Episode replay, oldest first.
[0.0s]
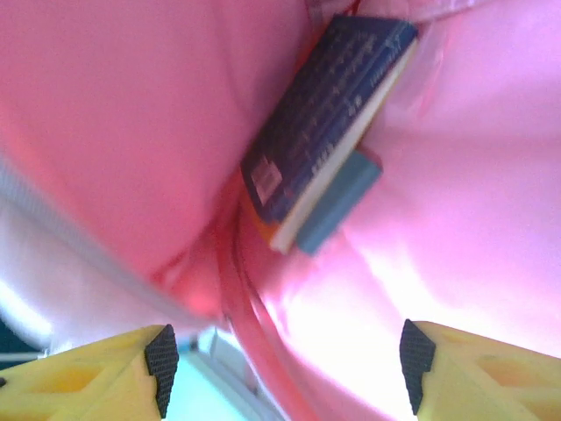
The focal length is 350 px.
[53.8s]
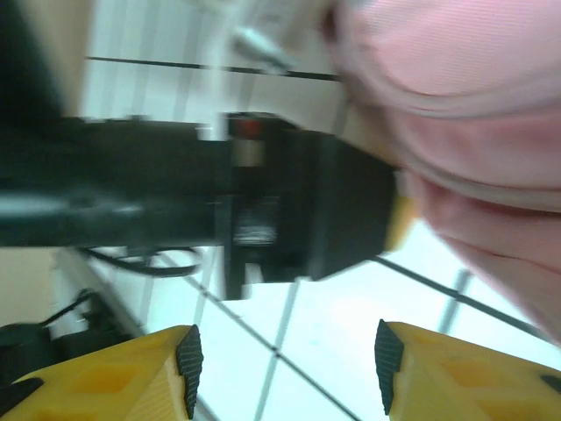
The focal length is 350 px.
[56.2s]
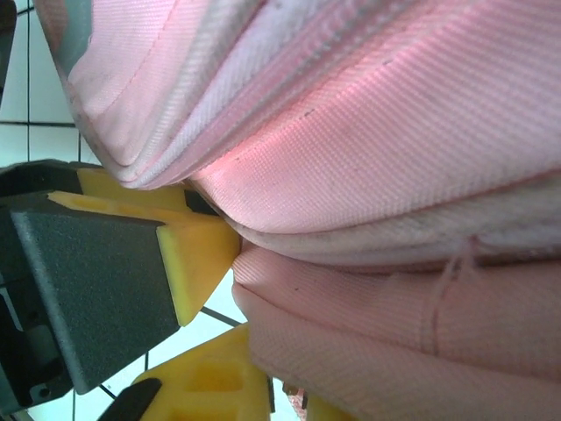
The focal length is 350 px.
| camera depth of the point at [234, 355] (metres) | 0.071 |
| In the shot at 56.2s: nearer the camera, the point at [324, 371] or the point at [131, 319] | point at [324, 371] |
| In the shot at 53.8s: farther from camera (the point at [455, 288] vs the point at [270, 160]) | point at [455, 288] |
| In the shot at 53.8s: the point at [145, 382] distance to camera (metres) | 0.062 |
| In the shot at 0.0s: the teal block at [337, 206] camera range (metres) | 0.264 |
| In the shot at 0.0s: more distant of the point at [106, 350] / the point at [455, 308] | point at [455, 308] |
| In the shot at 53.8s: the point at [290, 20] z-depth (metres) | 0.129 |
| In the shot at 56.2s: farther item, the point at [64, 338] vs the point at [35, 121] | point at [35, 121] |
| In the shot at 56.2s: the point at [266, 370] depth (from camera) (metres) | 0.066 |
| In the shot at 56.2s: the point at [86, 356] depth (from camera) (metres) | 0.100 |
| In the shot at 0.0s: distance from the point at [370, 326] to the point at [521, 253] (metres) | 0.099 |
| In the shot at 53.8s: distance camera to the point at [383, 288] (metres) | 0.202 |
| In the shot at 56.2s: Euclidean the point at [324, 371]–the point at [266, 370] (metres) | 0.011 |
